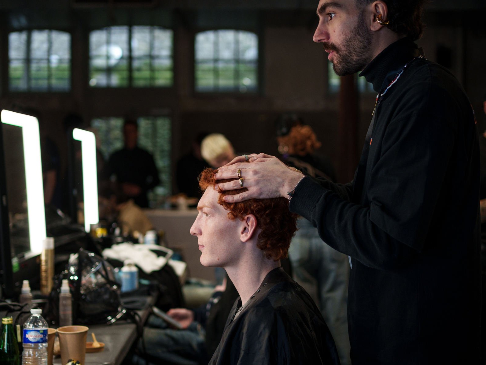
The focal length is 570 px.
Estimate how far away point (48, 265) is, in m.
2.342
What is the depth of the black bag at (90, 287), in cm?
215.8
